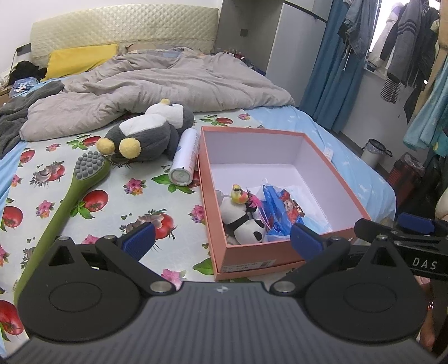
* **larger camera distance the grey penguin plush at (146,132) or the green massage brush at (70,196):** The grey penguin plush.
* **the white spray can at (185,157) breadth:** 5.6 centimeters.
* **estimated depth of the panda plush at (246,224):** 37.7 centimeters.
